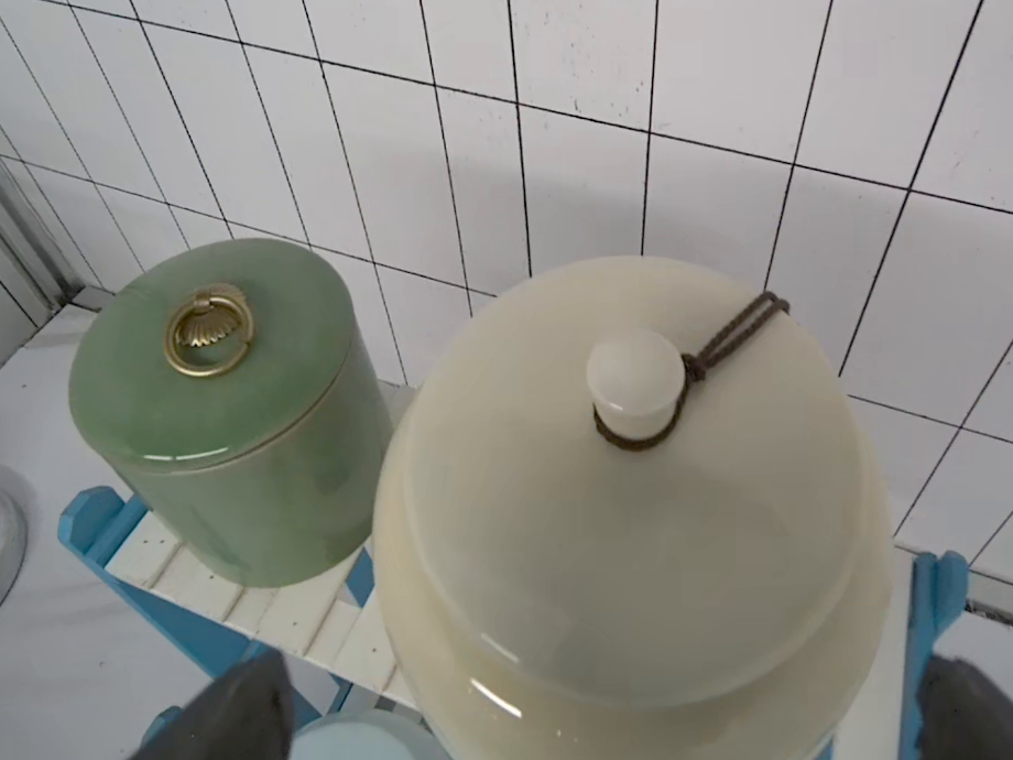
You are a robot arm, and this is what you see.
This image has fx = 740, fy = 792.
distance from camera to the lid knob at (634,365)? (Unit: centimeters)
Around 15.0 centimeters.
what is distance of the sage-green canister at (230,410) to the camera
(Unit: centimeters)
Around 20.2 centimeters.
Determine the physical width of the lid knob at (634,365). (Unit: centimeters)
Around 1.9 centimeters.
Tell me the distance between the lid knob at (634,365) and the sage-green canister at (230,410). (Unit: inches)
Around 4.8 inches.
